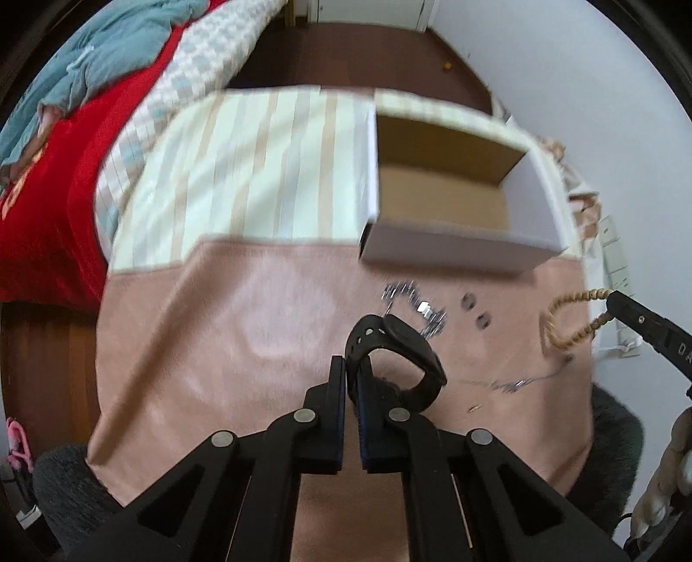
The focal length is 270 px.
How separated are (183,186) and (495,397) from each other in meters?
0.444

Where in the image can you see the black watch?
(396, 361)

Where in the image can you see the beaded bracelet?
(571, 322)

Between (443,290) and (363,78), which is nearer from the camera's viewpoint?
(443,290)

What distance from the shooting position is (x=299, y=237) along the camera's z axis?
0.875 feet

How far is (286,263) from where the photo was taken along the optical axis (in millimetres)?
259

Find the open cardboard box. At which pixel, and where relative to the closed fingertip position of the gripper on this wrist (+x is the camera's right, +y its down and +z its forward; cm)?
[450, 195], offset (12.8, -15.7, 16.6)

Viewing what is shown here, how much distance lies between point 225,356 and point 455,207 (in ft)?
0.997

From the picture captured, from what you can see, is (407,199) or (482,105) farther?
(482,105)

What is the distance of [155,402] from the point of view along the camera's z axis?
0.208 metres

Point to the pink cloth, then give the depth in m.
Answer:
[195,346], 0.229 m

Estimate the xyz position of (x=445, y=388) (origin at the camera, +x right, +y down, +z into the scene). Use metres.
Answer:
(0.098, 0.096, 0.242)

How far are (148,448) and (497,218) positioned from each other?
0.506 meters

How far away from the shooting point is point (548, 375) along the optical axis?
25.4 centimetres

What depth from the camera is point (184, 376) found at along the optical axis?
221 mm

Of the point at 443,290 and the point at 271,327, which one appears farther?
the point at 443,290

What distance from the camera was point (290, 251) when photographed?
262 millimetres

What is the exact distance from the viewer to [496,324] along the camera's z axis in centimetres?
26.4

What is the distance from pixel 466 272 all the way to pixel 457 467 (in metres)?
0.249

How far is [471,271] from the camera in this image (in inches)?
10.87

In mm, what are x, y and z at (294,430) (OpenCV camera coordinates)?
(-15, 39, 68)
